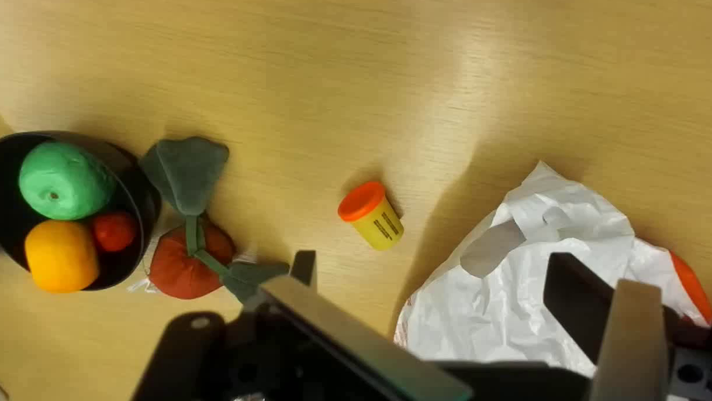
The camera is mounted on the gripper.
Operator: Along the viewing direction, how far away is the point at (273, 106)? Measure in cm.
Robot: 41
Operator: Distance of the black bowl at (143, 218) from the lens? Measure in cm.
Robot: 42
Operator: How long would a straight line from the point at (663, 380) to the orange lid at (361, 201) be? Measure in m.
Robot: 0.33
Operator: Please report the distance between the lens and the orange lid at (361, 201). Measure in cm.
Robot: 41
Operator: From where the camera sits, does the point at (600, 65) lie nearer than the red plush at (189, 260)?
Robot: yes
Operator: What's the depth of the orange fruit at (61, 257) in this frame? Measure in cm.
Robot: 41
